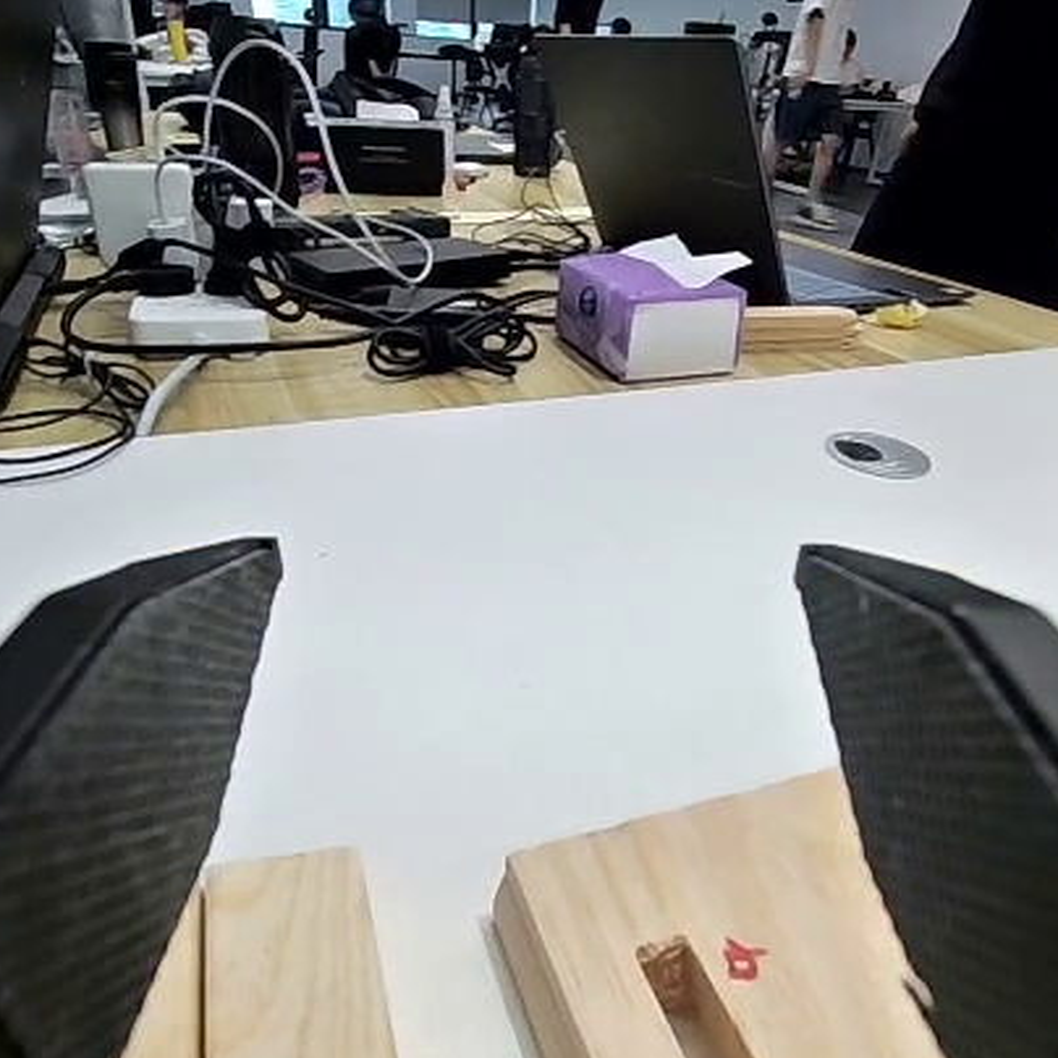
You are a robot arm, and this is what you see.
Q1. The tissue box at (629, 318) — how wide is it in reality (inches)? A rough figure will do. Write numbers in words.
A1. Three inches

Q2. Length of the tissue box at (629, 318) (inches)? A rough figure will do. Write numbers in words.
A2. Six inches

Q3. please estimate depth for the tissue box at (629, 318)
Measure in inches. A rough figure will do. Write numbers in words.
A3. Twenty-two inches

